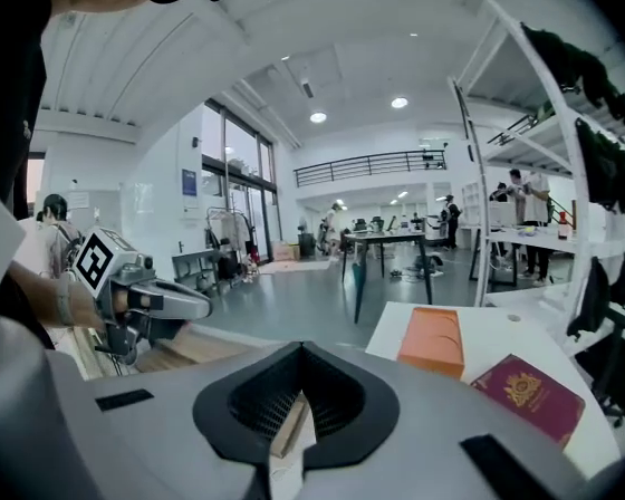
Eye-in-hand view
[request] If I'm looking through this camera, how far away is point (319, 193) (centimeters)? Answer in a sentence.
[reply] Point (319, 193) appears at a camera distance of 586.7 centimeters.
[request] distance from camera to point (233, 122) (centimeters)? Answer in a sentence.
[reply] The camera sees point (233, 122) at a depth of 360.5 centimeters.
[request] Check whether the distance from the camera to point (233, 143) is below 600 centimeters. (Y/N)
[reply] Y.
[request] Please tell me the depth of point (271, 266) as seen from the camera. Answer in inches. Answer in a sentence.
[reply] From where the picture was taken, point (271, 266) is about 170.0 inches away.
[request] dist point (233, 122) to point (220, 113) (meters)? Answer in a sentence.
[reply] The direct distance between point (233, 122) and point (220, 113) works out to 0.444 meters.
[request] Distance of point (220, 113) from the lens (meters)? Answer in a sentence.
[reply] The range from the camera to point (220, 113) is 3.213 meters.
